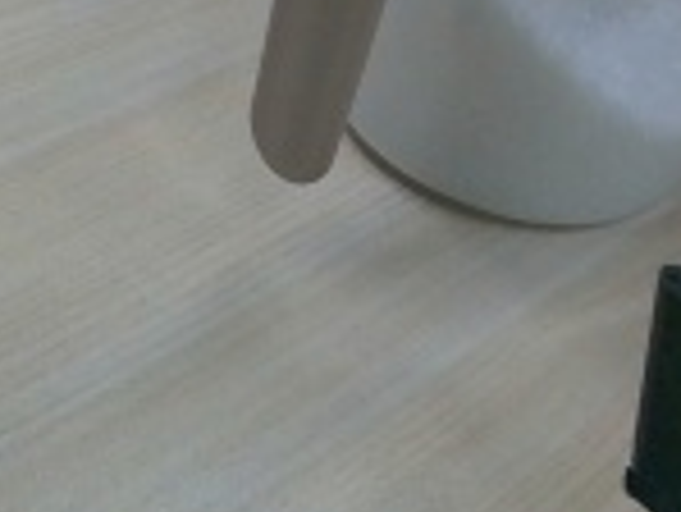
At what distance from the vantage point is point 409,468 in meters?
0.158

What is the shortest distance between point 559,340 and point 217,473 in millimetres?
68

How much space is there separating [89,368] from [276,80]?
2.15 inches

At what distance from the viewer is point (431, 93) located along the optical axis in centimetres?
17.8

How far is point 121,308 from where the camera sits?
166mm

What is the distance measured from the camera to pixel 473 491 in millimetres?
159

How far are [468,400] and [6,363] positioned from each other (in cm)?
7.6

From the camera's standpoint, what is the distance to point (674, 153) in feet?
0.635

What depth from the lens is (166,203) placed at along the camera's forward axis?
0.603 ft

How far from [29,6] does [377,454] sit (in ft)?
0.412

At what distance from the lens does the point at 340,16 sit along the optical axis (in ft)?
0.448

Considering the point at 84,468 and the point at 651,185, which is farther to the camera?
the point at 651,185

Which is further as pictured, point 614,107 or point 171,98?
point 171,98

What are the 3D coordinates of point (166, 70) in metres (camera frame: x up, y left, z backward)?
(0.039, 0.037, -0.208)

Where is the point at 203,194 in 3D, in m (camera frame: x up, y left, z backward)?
(0.012, 0.026, -0.187)

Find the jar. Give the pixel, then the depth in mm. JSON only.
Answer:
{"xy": [569, 25], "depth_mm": 161}

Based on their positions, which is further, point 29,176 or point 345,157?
point 345,157

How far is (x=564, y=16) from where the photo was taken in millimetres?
159
